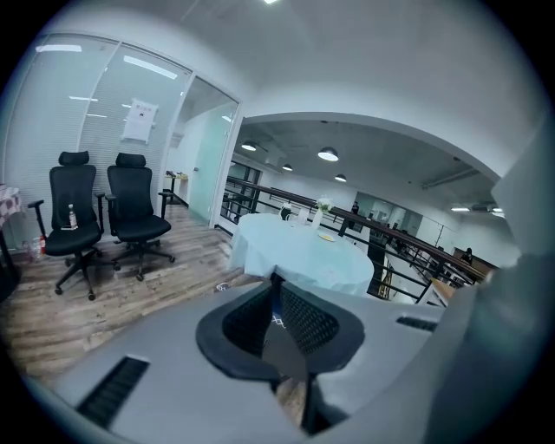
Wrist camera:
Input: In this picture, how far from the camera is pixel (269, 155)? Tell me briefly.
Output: Pixel (269, 155) appears at a camera distance of 534 centimeters.
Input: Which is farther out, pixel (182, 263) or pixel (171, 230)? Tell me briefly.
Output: Checking pixel (182, 263) against pixel (171, 230), the farther from the camera turns out to be pixel (171, 230).
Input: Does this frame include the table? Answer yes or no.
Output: yes
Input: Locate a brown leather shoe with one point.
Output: This image doesn't seem to have a brown leather shoe in it.
